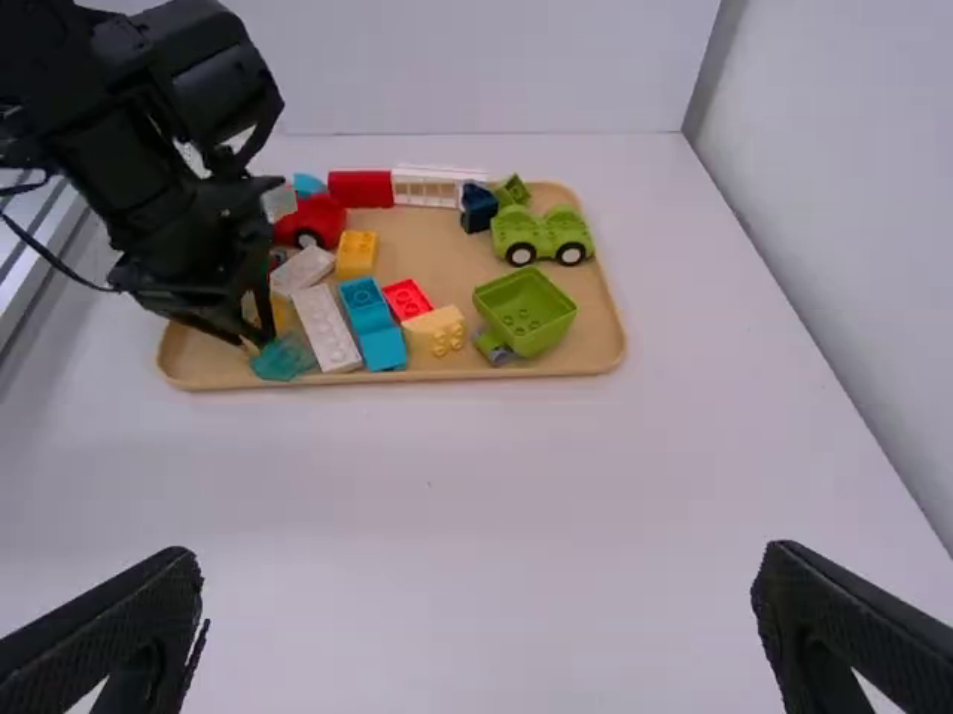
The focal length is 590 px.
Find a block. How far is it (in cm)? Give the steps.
Location: (325, 327)
Endpoints: (309, 337), (344, 323)
Size in pixels = √((344 - 309)² + (337 - 323)²) = 38 px
Actual size ≈ 3.1 cm
Distance = focal length × actual size / size in pixels = 590 × 3.1 / 38 = 48.1 cm
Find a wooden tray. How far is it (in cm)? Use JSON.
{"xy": [425, 244], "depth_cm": 57.7}
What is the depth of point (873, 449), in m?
0.448
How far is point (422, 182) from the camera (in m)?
0.600
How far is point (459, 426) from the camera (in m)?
0.442
